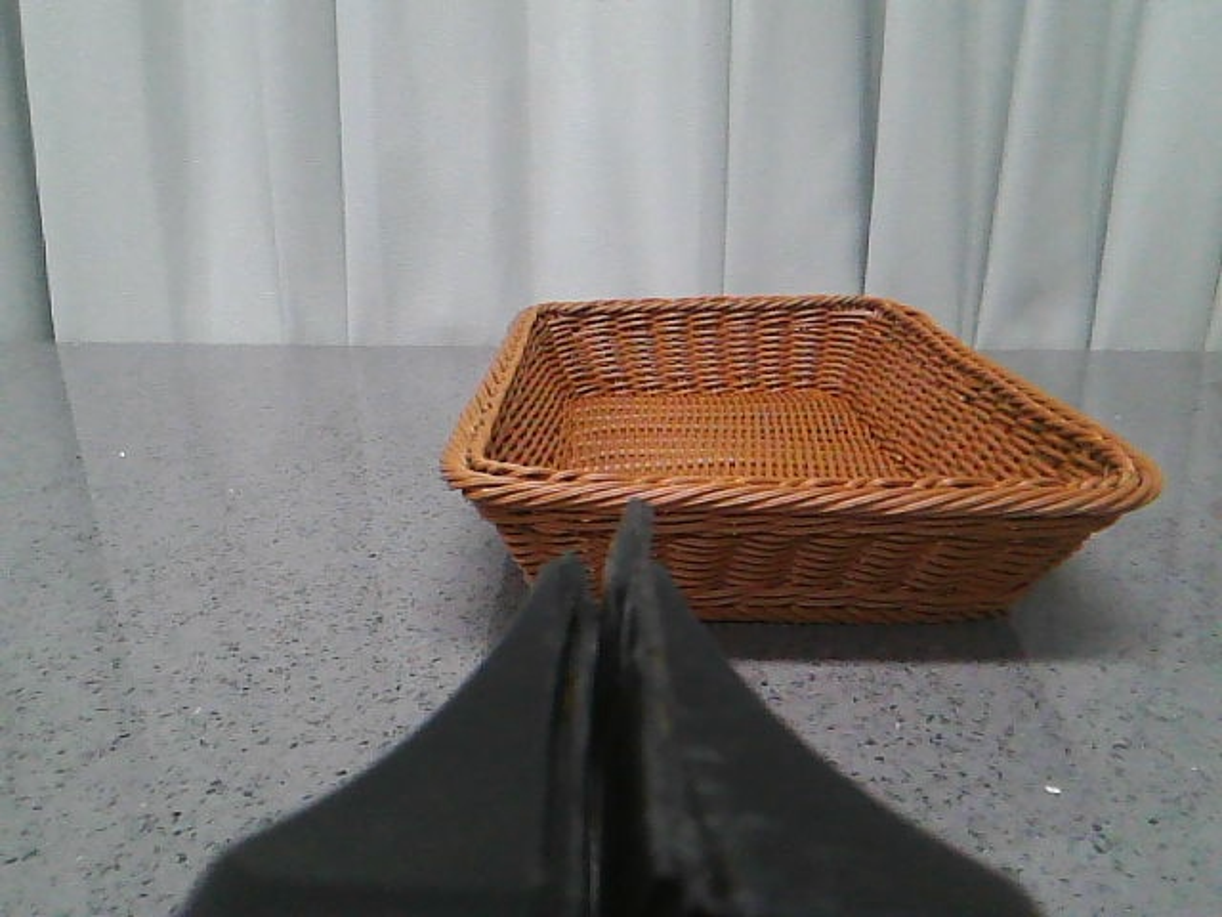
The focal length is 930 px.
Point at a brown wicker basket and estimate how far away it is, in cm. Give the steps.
Pixel: (804, 507)
Edges: (442, 459), (1150, 459)
Size in the image = 1150 − 442 = 708 px
Real size ≈ 24.1 cm
Depth = focal length × real size ÷ size in the image = 930 × 24.1 ÷ 708 = 31.7 cm
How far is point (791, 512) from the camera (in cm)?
29.3
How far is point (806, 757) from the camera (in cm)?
7.5
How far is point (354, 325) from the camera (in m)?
0.799
